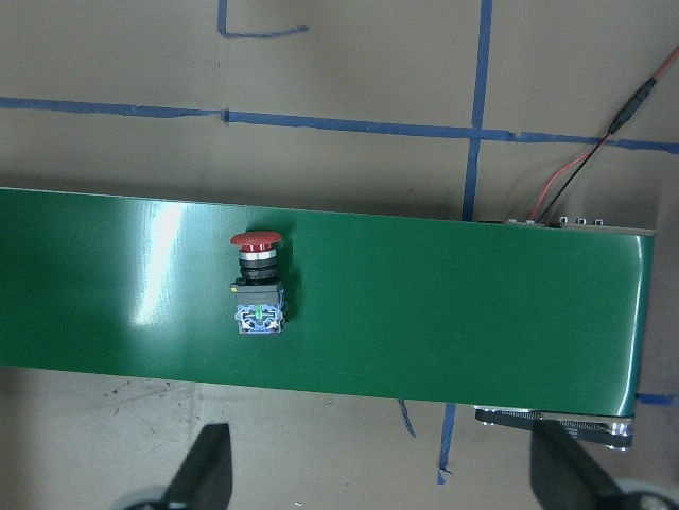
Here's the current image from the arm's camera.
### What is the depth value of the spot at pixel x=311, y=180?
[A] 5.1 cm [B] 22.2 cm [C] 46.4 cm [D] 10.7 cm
C

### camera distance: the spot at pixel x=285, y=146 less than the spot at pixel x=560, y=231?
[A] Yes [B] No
B

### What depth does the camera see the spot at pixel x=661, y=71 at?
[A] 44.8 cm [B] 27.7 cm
A

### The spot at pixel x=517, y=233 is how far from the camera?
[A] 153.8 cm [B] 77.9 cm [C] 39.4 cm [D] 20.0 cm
C

